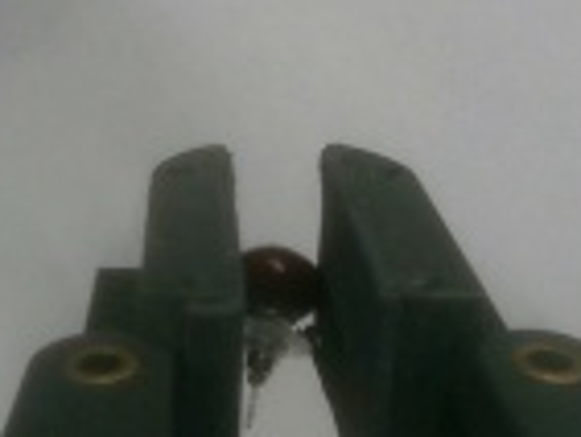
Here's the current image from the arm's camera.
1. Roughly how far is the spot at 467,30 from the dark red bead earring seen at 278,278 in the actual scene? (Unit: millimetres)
The distance is about 129 mm.
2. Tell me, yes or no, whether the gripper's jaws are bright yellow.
No, they're dark.
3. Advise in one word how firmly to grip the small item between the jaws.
Gently
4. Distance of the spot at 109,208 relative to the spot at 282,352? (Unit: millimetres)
Just about 89 mm.
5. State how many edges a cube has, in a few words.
Twelve edges
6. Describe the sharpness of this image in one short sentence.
The image is blurry and low in resolution.
